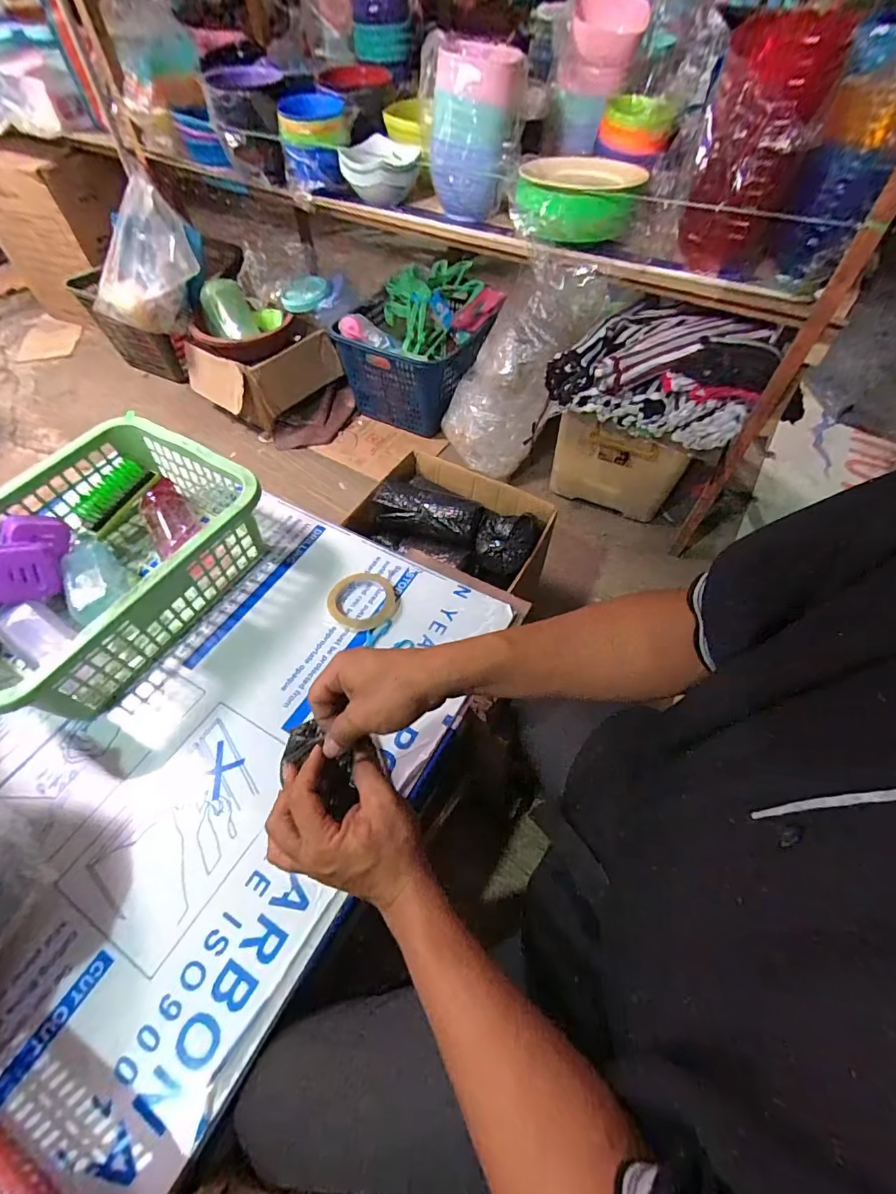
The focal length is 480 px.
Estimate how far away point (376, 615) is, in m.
0.71
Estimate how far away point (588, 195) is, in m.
0.92
